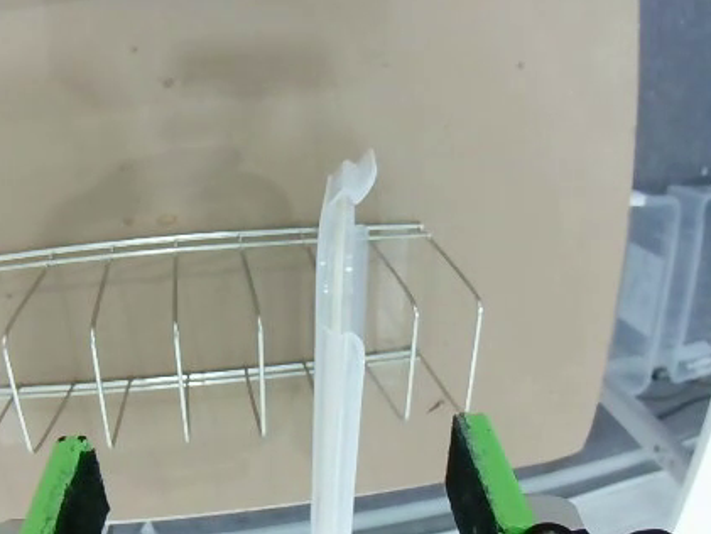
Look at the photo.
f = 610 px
Between the spot at pixel column 701, row 39 and the spot at pixel column 7, row 514, the nearer to the camera turns out to be the spot at pixel column 7, row 514.
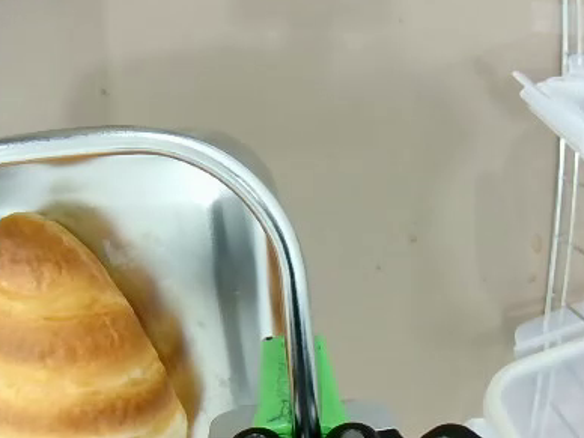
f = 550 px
Between the spot at pixel column 264, row 80 and the spot at pixel column 21, row 396, the nearer to the camera turns out to be the spot at pixel column 21, row 396.
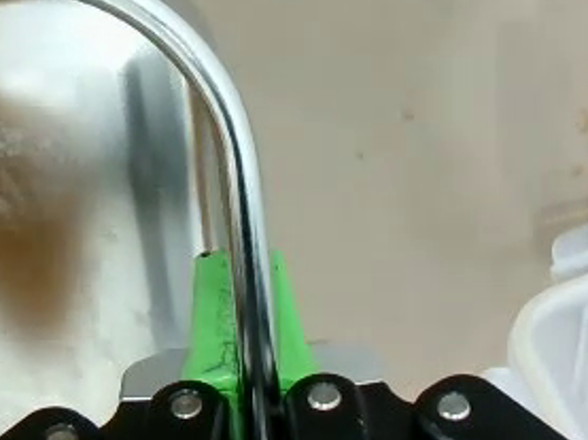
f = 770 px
Between the spot at pixel column 440, row 24 and the spot at pixel column 480, row 400, the nearer to the camera turns out to be the spot at pixel column 480, row 400.
